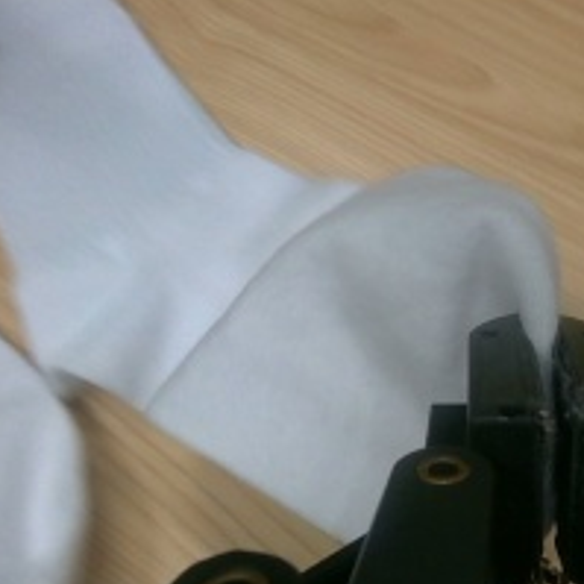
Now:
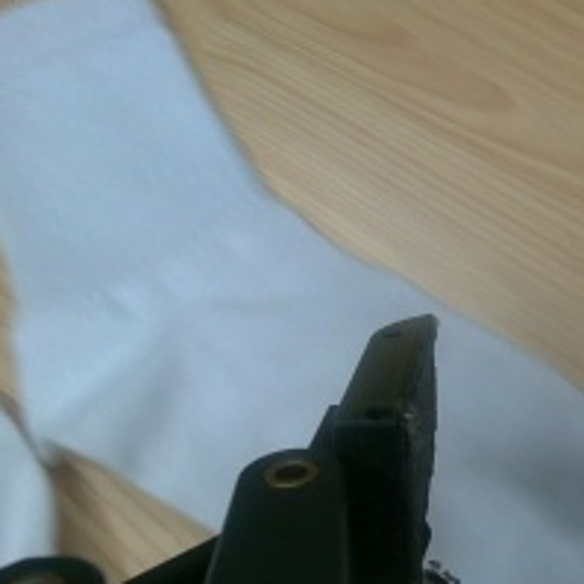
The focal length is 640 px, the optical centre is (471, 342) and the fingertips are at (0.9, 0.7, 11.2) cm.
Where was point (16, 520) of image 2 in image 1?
[48, 460]
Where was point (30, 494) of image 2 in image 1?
[59, 436]
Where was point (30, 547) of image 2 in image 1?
[64, 484]
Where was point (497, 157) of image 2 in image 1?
[480, 130]
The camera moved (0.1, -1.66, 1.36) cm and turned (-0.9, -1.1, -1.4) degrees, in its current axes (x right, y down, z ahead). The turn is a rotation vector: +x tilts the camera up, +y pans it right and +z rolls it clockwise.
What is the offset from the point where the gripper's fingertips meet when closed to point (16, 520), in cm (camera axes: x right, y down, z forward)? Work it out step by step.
Same point in image 1: (48, 460)
Lens distortion: small
Corrected for the turn = (48, 460) rotated by (0.9, 1.1, 1.4) degrees = (64, 438)
Parallax in y = 438 - 520 = -82 px
Pixels from centre = 438 - 342 = 96 px
Depth = (focal length * move down - pixels from centre * move ahead) / parallax = (640 * (-1.66) - 96 * 1.36) / (-82) = (-1062.4 - 130.56) / (-82) = -1192.96 / (-82) = 14.5 cm
Right of the camera = (x - centre x) * depth / focal length = (16 - 471) * 14.5 / 640 = -10.3 cm
Down from the camera = (y - centre y) * depth / focal length = (520 - 342) * 14.5 / 640 = 4.0 cm
Offset = (right, down, depth) - fingertips = (-10.3, 4.0, 14.5) - (0.9, 0.7, 11.2) = (-11.2, 3.3, 3.3) cm
Between the fingers? no
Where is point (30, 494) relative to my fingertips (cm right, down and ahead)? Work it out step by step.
Same point in image 1: (59, 436)
Lens distortion: small
Corrected for the turn = (59, 436) rotated by (0.9, 1.1, 1.4) degrees = (75, 415)
Parallax in y = 415 - 494 = -79 px
Pixels from centre = 415 - 342 = 73 px
Depth = (focal length * move down - pixels from centre * move ahead) / parallax = (640 * (-1.66) - 73 * 1.36) / (-79) = (-1062.4 - 99.28) / (-79) = -1161.68 / (-79) = 14.7 cm
Right of the camera = (x - centre x) * depth / focal length = (30 - 471) * 14.7 / 640 = -10.1 cm
Down from the camera = (y - centre y) * depth / focal length = (494 - 342) * 14.7 / 640 = 3.5 cm
Offset = (right, down, depth) - fingertips = (-10.1, 3.5, 14.7) - (0.9, 0.7, 11.2) = (-11.0, 2.8, 3.5) cm
Between the fingers? no
